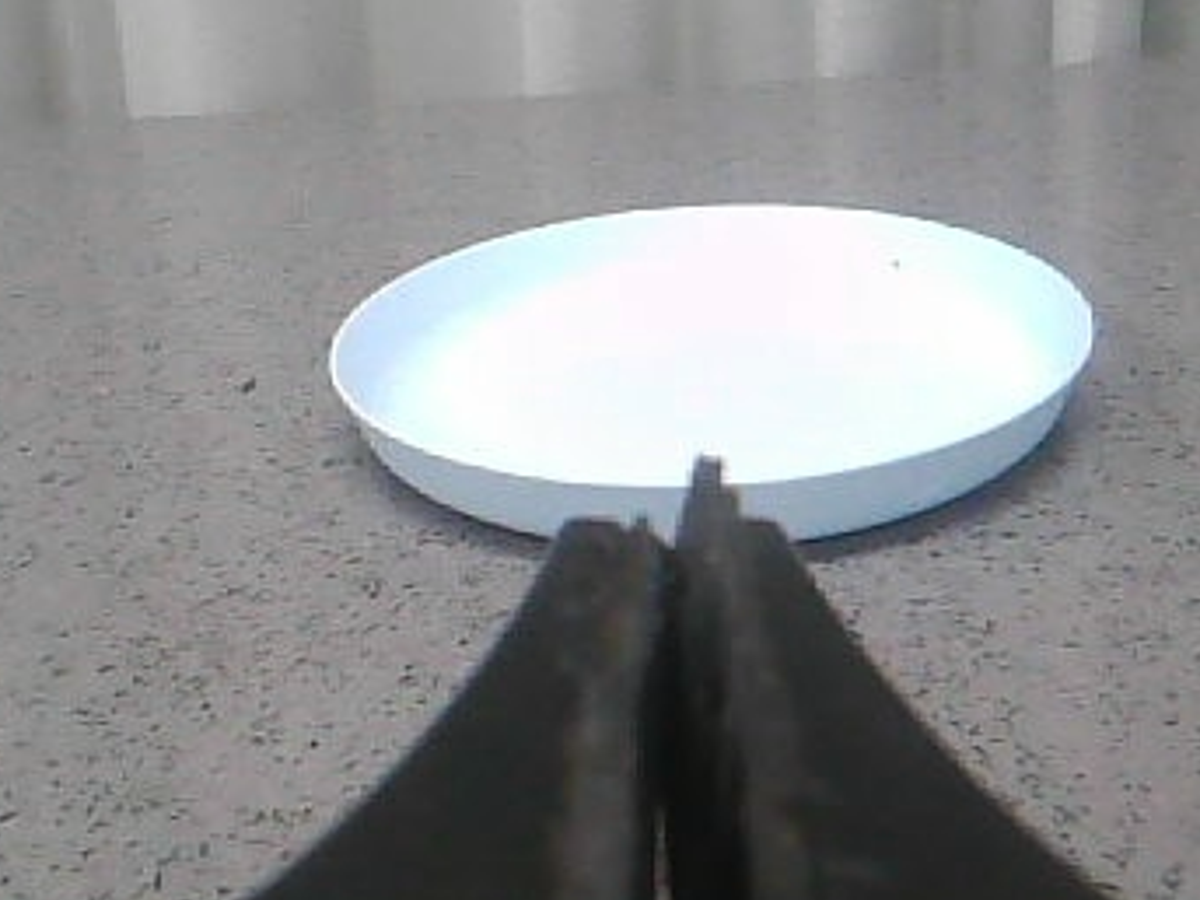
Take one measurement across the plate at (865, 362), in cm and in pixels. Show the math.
True span ≈ 17.4 cm
Edges: (334, 372), (1075, 372)
Span in pixels = 1075 - 334 = 741 px
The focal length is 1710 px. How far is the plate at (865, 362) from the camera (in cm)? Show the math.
Depth = focal length × true span / span in pixels = 1710 × 17.4 / 741 = 40.2 cm
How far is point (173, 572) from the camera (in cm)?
35.7
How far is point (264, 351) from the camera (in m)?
0.475
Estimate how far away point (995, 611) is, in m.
0.327
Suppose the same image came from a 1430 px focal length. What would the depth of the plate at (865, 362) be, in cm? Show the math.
Depth = focal length × true span / span in pixels = 1430 × 17.4 / 741 = 33.6 cm
